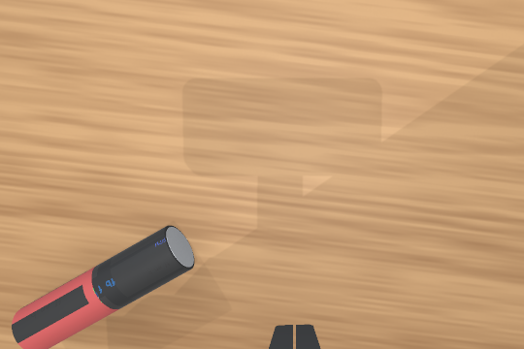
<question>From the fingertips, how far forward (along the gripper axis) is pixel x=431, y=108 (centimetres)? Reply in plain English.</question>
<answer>Moving straight along its axis, the tool tip reaches the level of pixel x=431, y=108 after 2.3 centimetres.</answer>
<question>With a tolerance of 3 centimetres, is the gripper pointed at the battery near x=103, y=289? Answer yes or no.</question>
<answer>no</answer>
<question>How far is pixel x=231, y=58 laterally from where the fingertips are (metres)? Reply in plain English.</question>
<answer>For the fingers to line up with pixel x=231, y=58, the hand should shift 0.023 metres left.</answer>
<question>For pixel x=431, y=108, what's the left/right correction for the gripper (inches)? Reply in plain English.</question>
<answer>Measured sideways from the fingers, the position of pixel x=431, y=108 is 2.0 inches right.</answer>
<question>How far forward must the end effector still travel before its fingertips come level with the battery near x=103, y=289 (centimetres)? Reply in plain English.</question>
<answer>The axial distance from the jaws to the battery near x=103, y=289 is 0.6 centimetres.</answer>
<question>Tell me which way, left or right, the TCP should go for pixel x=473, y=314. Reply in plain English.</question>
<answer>Pixel x=473, y=314 is positioned to the gripper's right.</answer>
